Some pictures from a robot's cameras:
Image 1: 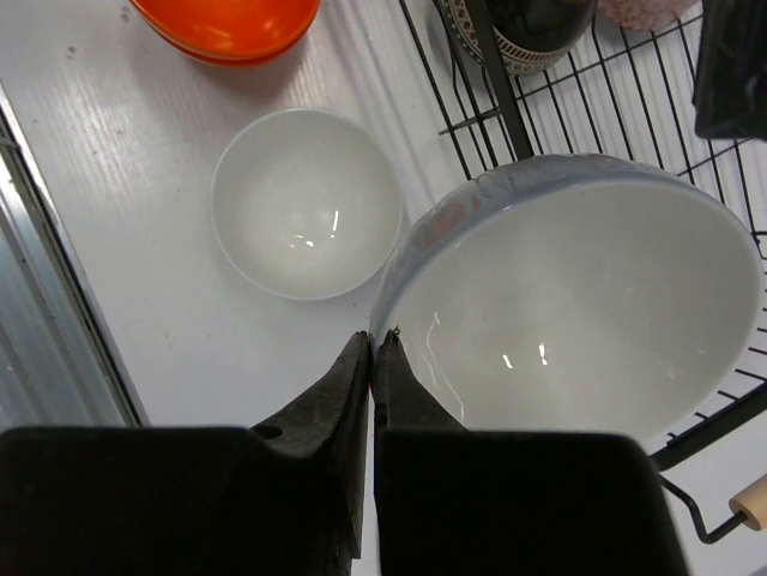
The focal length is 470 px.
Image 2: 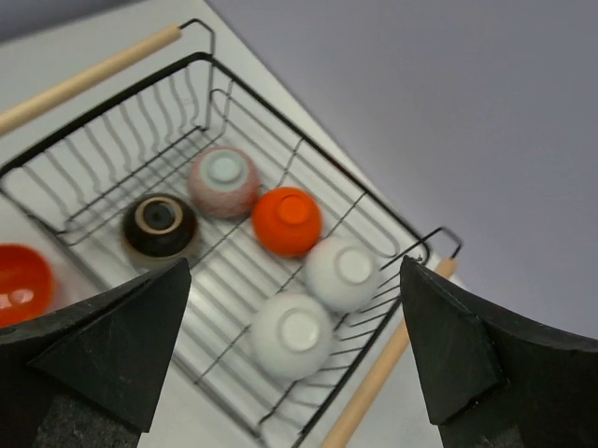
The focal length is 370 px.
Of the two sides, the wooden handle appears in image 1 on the right.
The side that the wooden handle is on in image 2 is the left.
